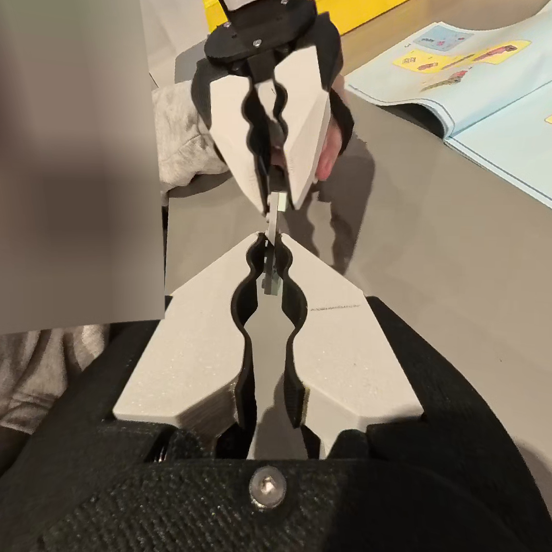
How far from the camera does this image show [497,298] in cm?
16.7

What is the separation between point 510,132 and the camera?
8.74 inches

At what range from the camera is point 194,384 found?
0.233 feet

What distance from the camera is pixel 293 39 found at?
0.600 ft

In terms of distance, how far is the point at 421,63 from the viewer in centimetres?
31.3

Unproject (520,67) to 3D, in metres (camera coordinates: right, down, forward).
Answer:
(0.172, -0.148, 0.224)

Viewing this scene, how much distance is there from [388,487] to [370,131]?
0.290 metres

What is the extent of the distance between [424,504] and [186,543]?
35 millimetres

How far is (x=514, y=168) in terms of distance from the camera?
20.5 centimetres

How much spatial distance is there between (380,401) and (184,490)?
0.134 ft

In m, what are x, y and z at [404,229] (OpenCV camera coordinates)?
(0.084, -0.032, 0.212)

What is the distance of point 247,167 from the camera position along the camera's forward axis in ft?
0.504

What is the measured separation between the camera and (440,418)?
0.065m

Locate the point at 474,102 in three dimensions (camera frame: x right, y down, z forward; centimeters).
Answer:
(14.1, -12.5, 22.7)

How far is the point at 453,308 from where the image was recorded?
0.172m
